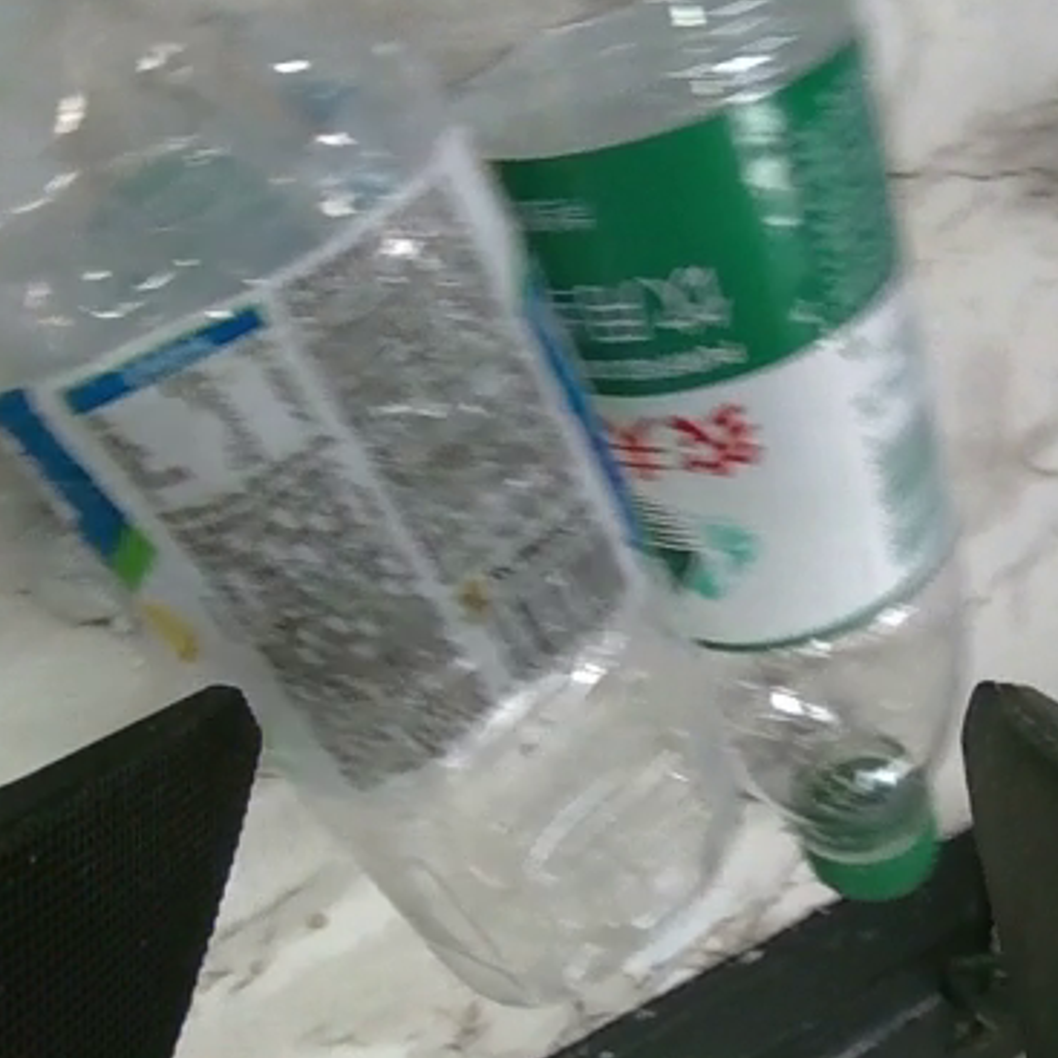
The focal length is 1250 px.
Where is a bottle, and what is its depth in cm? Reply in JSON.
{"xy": [234, 327], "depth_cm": 12.8}
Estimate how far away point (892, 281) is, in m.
0.19
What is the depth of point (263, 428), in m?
0.13
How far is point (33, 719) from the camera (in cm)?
19.7
